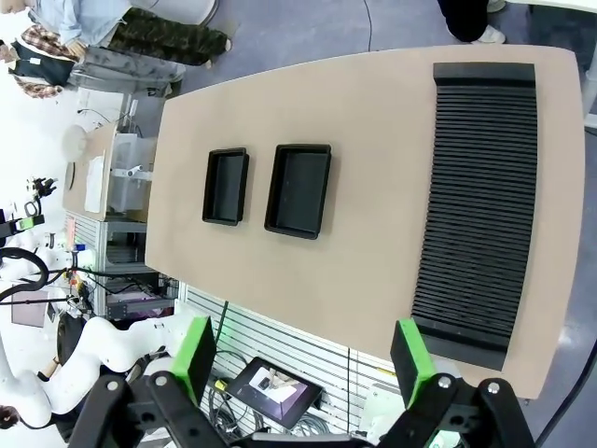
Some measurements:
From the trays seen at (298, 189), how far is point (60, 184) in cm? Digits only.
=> 313.7
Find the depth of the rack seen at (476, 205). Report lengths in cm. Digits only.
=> 47.8
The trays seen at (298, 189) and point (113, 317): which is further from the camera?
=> point (113, 317)
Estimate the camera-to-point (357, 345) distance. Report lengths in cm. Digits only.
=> 62.0
